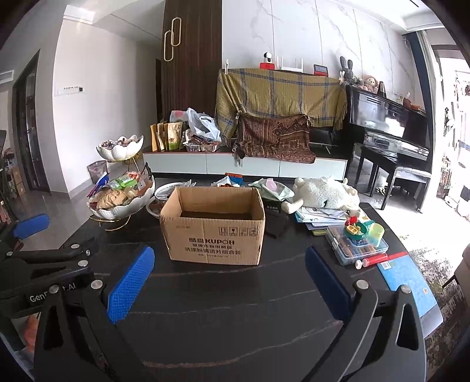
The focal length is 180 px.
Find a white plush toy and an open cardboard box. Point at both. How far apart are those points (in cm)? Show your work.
White plush toy: at (323, 192), depth ≈ 57.8 cm
Open cardboard box: at (214, 235), depth ≈ 38.9 cm
Gap across the image ≈ 37.5 cm
Depth gap = 57.8 - 38.9 = 18.9 cm
Total distance = sqrt(gap across the image^2 + depth gap^2) = sqrt(37.5^2 + 18.9^2) = 42.0 cm
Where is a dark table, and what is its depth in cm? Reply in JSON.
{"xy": [235, 308], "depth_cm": 32.8}
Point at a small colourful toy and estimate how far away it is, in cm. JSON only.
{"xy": [356, 227], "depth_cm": 44.6}
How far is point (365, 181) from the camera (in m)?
1.838
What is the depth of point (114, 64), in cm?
192.4
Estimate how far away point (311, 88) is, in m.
1.364
